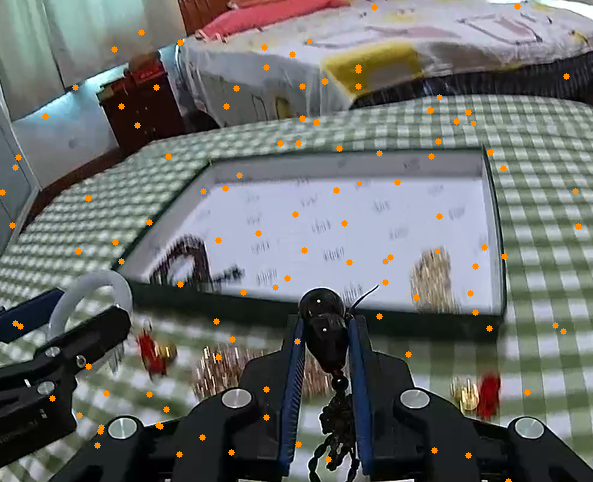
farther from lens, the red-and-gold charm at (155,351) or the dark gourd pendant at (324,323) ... red-and-gold charm
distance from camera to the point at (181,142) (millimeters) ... 761
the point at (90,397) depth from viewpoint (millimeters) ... 254
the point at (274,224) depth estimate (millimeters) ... 374
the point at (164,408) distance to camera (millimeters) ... 235
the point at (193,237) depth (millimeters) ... 393
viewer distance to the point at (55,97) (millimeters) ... 1979
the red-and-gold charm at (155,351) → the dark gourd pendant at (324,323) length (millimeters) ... 203
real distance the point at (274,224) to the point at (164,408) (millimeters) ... 208
